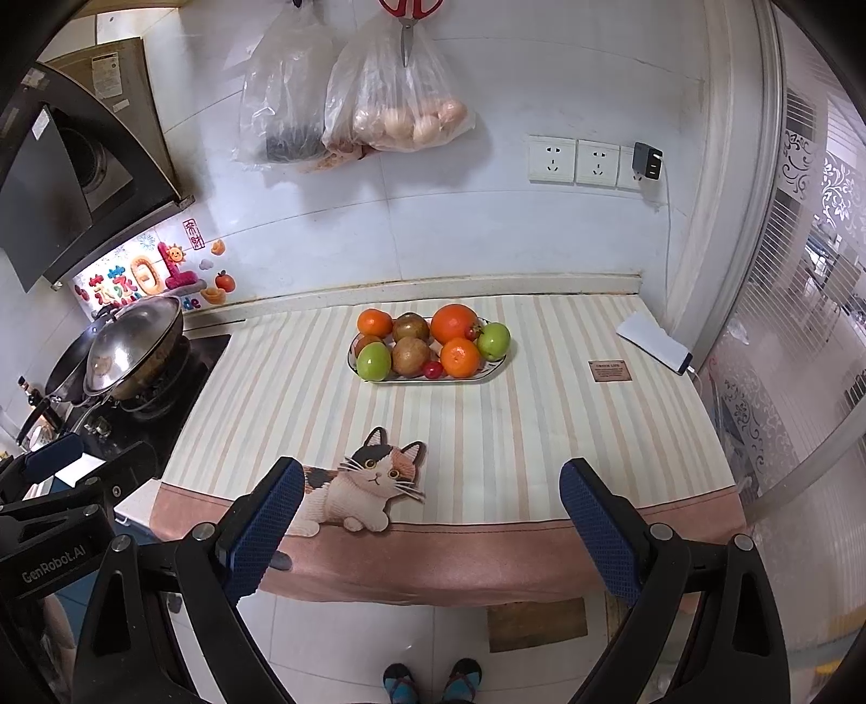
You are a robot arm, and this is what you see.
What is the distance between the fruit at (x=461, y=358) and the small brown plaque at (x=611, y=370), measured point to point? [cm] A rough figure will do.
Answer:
28 cm
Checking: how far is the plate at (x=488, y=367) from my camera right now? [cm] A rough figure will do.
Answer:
55 cm
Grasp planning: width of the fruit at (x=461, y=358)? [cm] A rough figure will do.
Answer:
6 cm
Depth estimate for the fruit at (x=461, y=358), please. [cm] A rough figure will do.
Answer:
51 cm
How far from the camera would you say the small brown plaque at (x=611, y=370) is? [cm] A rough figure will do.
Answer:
53 cm
